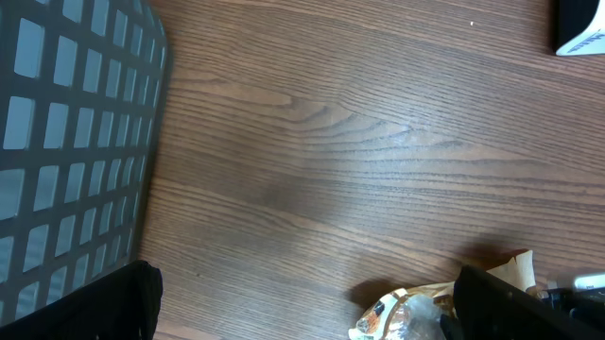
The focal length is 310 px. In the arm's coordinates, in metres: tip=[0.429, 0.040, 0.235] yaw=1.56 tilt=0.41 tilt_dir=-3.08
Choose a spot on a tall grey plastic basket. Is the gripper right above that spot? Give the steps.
Tall grey plastic basket: at (85, 59)
Spot straight below the gripper: (309, 191)
Offset right in the image ≈ -0.140 m
Offset up in the image ≈ 0.096 m
Image right, in the arm's axes = (cos(yaw), sin(yaw)) = (cos(1.56), sin(1.56)) = (0.011, 1.000)
Image up, in the arm's axes = (-sin(yaw), cos(yaw)) = (-1.000, 0.011)
Move = offset right × image right + offset up × image up = -0.140 × (0.011, 1.000) + 0.096 × (-1.000, 0.011) = (-0.098, -0.139) m
Goal = tip + move = (0.429, 0.040) + (-0.098, -0.139) = (0.331, -0.099) m
Length of the move = √((-0.098)² + (-0.139)²) = 0.170 m
Lined up (within 0.02 m)? 0.170 ≥ 0.02, so no
